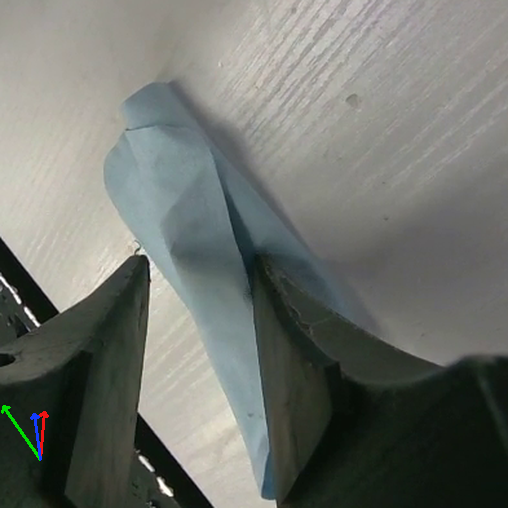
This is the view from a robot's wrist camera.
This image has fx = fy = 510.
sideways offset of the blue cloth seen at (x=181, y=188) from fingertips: 0.6 cm left
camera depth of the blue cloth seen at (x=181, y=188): 15.2 cm
